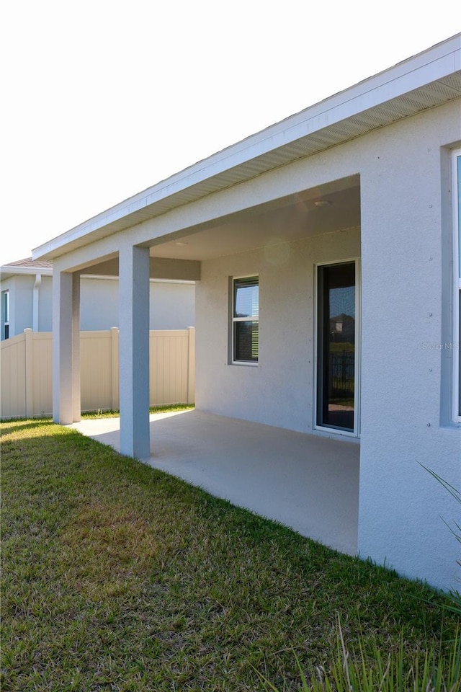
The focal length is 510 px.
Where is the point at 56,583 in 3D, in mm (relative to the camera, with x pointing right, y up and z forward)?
(-1180, -1610, 3473)

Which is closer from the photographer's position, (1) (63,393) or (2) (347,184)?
(2) (347,184)

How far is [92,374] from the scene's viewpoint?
11.3m

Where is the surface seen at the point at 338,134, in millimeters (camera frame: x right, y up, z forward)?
(765, 1502, 3637)

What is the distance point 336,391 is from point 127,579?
5020 millimetres

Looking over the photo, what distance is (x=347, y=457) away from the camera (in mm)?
6672

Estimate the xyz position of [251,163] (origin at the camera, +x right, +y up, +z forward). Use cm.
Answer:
(17, 153, 432)

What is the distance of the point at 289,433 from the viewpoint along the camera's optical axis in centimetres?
831

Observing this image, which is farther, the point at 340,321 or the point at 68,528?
the point at 340,321

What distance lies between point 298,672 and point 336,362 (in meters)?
5.69

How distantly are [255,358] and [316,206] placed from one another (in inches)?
167

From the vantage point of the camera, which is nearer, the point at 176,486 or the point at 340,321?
the point at 176,486

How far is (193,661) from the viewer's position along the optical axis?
2.66 metres

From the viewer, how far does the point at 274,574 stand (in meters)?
3.51

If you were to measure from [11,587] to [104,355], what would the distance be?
323 inches

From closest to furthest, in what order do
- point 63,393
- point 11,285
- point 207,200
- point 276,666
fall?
point 276,666 → point 207,200 → point 63,393 → point 11,285

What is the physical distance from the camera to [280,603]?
3.14 metres

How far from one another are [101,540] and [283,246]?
602cm

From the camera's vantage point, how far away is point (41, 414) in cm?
1070

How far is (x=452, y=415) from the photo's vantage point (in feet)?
10.6

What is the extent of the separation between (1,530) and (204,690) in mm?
2674

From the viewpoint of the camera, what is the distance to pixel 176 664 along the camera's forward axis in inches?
104

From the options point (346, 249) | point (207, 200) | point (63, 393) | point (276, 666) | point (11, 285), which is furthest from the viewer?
point (11, 285)
